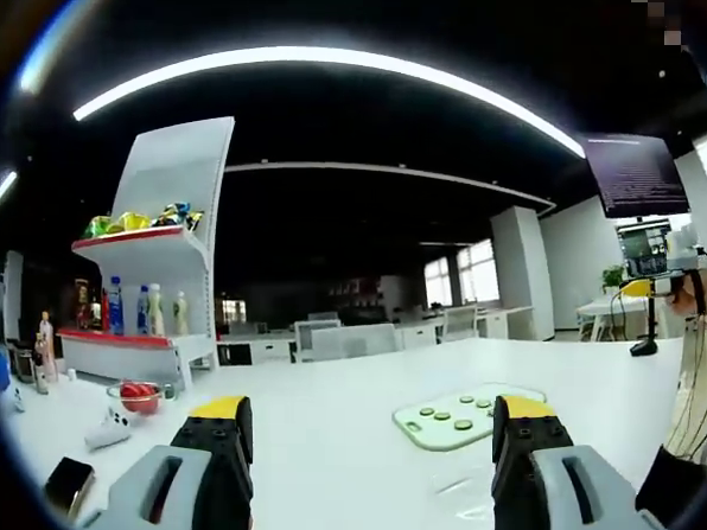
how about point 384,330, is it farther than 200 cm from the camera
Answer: No.
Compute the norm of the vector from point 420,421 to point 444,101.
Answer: 274.1 cm.
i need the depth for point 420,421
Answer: 37.8 cm.
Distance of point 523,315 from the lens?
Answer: 349.5 cm.
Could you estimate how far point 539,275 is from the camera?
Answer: 356.1 cm.
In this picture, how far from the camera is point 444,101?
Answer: 207.8 cm.
